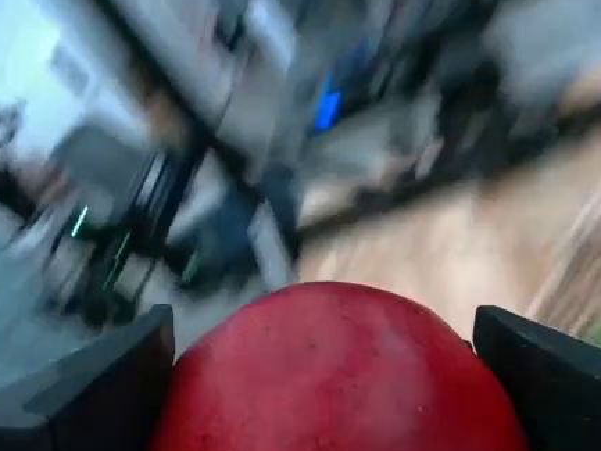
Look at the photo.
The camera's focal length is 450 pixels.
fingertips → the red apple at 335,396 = 3.7cm.
